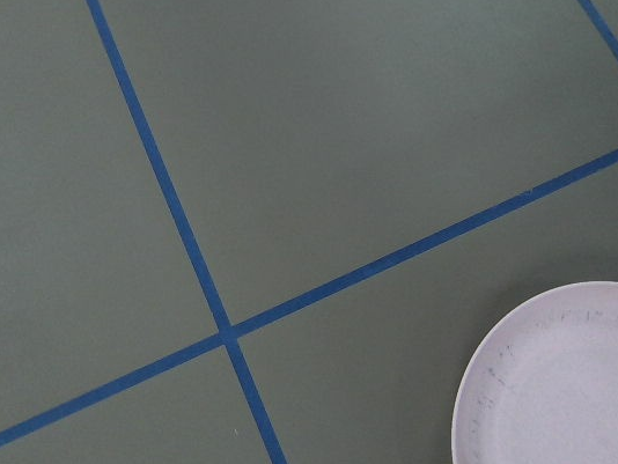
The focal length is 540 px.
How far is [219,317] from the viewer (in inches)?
16.55

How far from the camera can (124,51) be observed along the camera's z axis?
18.70 inches

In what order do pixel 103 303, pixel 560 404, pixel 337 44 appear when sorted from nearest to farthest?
1. pixel 560 404
2. pixel 103 303
3. pixel 337 44

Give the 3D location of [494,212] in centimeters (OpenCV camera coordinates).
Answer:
(15.0, -1.6, 42.8)

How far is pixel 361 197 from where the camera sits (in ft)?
1.43

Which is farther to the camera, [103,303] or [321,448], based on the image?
[103,303]

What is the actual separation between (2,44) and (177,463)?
38.6cm

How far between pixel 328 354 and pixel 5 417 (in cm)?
24.5

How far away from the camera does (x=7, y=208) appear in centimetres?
44.8

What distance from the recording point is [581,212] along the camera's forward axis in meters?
0.42

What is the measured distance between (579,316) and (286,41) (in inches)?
12.96

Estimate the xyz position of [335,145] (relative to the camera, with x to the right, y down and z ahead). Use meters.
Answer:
(0.022, -0.072, 0.447)

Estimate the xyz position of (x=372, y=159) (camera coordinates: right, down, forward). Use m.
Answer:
(0.052, -0.060, 0.443)

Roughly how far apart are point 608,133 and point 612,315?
0.15 meters

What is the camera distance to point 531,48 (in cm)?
45.8

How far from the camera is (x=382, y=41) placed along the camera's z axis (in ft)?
1.53

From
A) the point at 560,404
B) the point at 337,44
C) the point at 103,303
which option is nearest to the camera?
the point at 560,404

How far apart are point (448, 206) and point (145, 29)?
307mm

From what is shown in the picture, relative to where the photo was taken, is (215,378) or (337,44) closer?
(215,378)

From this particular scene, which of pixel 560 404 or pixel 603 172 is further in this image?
pixel 603 172

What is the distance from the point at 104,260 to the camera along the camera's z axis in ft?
1.43

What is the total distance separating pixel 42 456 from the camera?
1.325ft

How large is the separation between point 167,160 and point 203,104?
57mm
